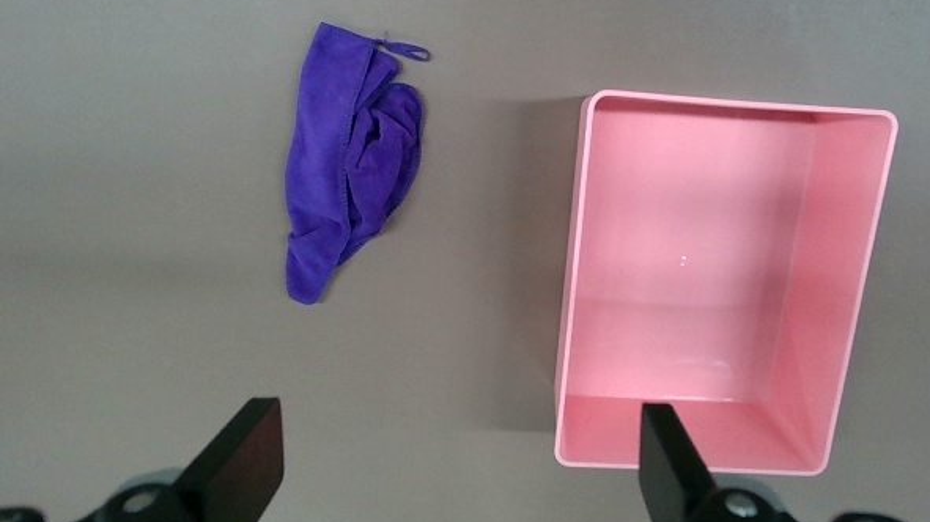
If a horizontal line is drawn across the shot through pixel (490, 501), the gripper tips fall above it.
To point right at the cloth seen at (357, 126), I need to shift 11 centimeters left and 7 centimeters up.
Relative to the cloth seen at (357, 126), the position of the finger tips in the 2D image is lower.
